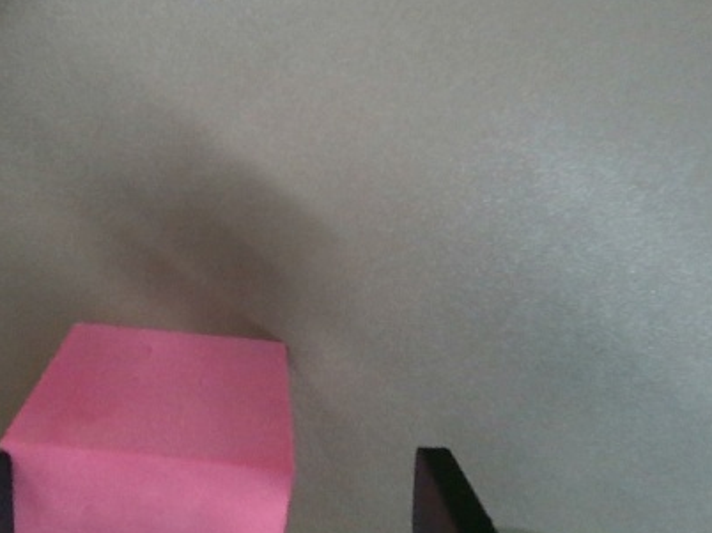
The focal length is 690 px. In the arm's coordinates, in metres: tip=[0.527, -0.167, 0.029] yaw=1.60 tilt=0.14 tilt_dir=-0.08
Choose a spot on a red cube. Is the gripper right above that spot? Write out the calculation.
Red cube: at (156, 482)
Spot straight below the gripper: (213, 483)
Offset right in the image ≈ -0.010 m
Offset up in the image ≈ 0.016 m
Image right, in the arm's axes = (cos(yaw), sin(yaw)) = (cos(1.60), sin(1.60)) = (-0.029, 1.000)
Image up, in the arm's axes = (-sin(yaw), cos(yaw)) = (-1.000, -0.029)
Move = offset right × image right + offset up × image up = -0.010 × (-0.029, 1.000) + 0.016 × (-1.000, -0.029) = (-0.016, -0.010) m
Target = tip + move = (0.527, -0.167) + (-0.016, -0.010) = (0.511, -0.177) m
Distance to move = √((-0.016)² + (-0.010)²) = 0.019 m
Lined up (within 0.02 m)? 0.019 < 0.02, so yes
